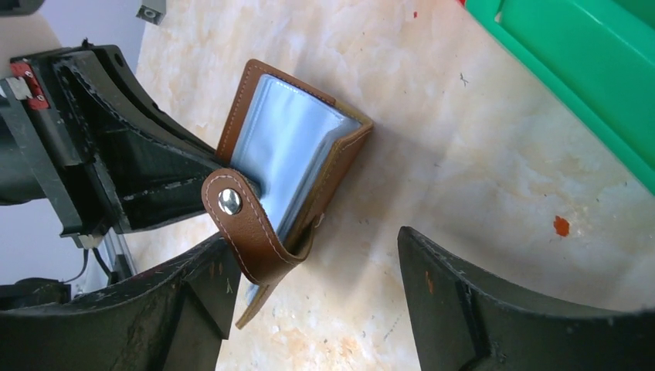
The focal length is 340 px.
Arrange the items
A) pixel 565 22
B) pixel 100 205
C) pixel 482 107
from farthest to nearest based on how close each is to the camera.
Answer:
1. pixel 100 205
2. pixel 482 107
3. pixel 565 22

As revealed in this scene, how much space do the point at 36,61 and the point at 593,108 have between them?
8.17 inches

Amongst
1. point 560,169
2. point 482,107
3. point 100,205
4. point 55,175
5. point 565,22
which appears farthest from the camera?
point 100,205

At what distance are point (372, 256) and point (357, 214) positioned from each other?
0.083 ft

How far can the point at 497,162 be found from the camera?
0.14m

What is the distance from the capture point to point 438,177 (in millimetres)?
156

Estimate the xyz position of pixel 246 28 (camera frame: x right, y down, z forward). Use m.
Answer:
(-0.074, -0.144, 0.300)

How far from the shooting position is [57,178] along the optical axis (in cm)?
16.4

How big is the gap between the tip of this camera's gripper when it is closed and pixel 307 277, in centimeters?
7.7

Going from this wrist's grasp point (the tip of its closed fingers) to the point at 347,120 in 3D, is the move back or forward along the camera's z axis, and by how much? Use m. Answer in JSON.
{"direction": "forward", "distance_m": 0.030}

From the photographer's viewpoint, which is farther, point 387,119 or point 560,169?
point 387,119

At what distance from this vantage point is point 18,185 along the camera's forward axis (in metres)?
0.17

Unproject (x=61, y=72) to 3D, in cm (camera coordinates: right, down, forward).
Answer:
(-12.3, -5.3, 15.2)

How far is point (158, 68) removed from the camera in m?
0.48

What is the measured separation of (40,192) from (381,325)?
197 millimetres

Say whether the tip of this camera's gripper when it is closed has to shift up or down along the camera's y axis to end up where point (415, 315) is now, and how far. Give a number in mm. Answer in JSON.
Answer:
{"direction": "down", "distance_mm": 28}

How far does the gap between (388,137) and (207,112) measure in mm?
234

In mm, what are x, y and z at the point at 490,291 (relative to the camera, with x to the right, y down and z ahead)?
(39, 25, 79)

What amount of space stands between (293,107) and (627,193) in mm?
151

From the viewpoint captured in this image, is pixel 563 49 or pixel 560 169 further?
pixel 560 169

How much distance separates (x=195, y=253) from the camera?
0.11m

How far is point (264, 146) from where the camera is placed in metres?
0.20

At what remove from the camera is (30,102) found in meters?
0.15

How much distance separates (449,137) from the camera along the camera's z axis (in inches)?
6.03

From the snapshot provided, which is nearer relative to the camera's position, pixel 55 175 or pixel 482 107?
pixel 482 107

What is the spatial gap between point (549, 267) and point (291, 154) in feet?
0.44

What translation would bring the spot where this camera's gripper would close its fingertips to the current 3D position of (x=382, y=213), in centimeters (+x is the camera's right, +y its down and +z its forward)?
(3.3, -0.7, 2.8)
